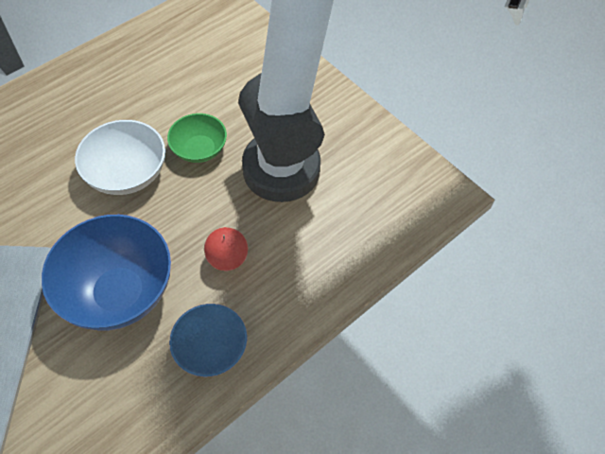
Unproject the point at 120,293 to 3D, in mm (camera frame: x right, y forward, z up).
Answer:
(-264, 931, -97)

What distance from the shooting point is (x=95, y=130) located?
103.3 centimetres

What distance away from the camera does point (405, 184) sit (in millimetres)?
1046

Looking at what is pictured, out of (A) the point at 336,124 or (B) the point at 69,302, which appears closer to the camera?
(B) the point at 69,302

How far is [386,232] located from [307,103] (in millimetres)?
242

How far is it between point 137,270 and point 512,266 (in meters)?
1.244

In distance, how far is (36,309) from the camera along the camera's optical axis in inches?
35.71

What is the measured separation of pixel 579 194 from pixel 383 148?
1.161m

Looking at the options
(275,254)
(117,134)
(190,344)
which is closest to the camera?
(190,344)

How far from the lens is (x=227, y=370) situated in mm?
847

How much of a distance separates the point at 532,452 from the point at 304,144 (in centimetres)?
109.8

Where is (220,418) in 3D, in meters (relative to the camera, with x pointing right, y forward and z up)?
(-0.108, 0.844, -0.252)

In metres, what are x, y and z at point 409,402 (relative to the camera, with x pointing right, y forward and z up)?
(0.275, 1.644, -0.449)

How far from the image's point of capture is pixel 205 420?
843mm

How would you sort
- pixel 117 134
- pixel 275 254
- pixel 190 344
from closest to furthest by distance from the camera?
1. pixel 190 344
2. pixel 275 254
3. pixel 117 134

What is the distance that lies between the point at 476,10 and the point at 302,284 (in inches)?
72.77

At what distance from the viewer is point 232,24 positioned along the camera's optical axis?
123.5 cm

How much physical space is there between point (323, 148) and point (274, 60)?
0.932 feet

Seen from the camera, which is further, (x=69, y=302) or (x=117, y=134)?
(x=117, y=134)

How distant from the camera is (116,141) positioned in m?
1.060

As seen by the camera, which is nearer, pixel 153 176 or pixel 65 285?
pixel 65 285

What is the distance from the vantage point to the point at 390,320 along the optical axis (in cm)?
176.1

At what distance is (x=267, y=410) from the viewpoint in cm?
162.6
